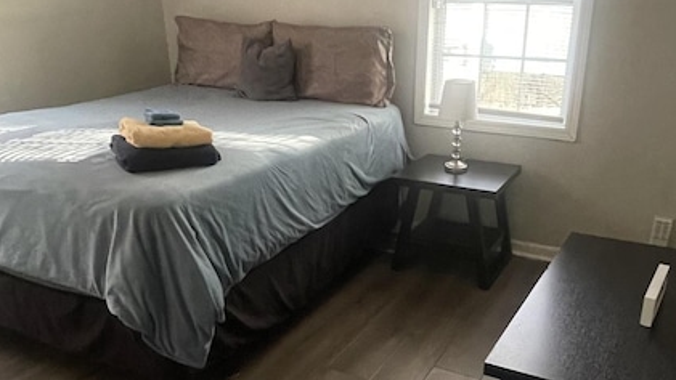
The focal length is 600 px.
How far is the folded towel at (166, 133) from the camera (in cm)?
222.1
